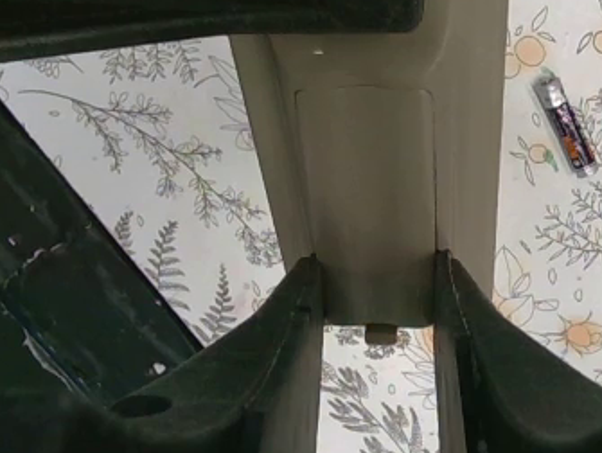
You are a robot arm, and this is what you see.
Camera distance of the spot at pixel 275,322? -> The spot at pixel 275,322 appears at a camera distance of 0.11m.
How far is it from the cover panel at pixel 376,184 over to the spot at pixel 38,124? -> distance from the cover panel at pixel 376,184 to the spot at pixel 38,124 is roughly 0.22m
Depth reading at the spot at pixel 405,159? -> Measured from the camera, the spot at pixel 405,159 is 0.13m away.
Which is at a greater distance from the camera, the spot at pixel 38,124 or the cover panel at pixel 376,184? -> Of the spot at pixel 38,124 and the cover panel at pixel 376,184, the more remote from the camera is the spot at pixel 38,124.
Compute the depth of the spot at pixel 117,389 in camera coordinates. -> By my estimate, the spot at pixel 117,389 is 0.36m from the camera.
Which is further off, the spot at pixel 20,349 or the spot at pixel 486,99? -> Given the spot at pixel 20,349 and the spot at pixel 486,99, the farther one from the lens is the spot at pixel 20,349.
